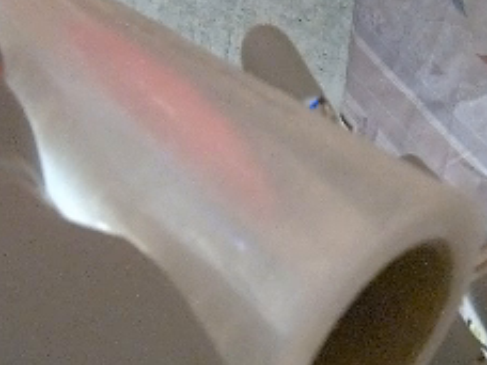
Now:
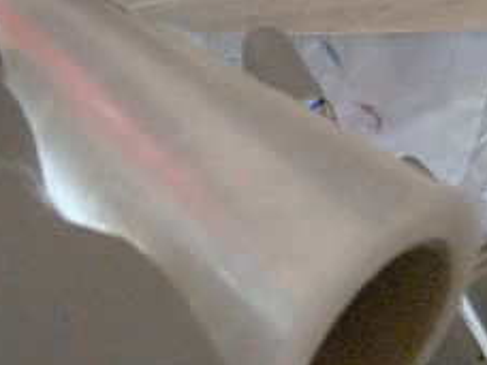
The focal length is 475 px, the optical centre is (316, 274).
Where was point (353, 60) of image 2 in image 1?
[481, 7]
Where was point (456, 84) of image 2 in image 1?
out of view
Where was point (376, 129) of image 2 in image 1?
out of view
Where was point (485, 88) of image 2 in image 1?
out of view
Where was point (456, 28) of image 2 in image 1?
out of view
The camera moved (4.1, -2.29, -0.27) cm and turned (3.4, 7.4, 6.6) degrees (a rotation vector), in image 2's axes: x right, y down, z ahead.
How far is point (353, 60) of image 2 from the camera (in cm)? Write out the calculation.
In image 1: (481, 7)
Lens distortion: small, but non-square pixels can throw off triangulation
Estimated depth: about 60.9 cm
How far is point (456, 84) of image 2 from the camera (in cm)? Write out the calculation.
In image 1: out of view, so can't triangulate
Estimated depth: about 49.7 cm
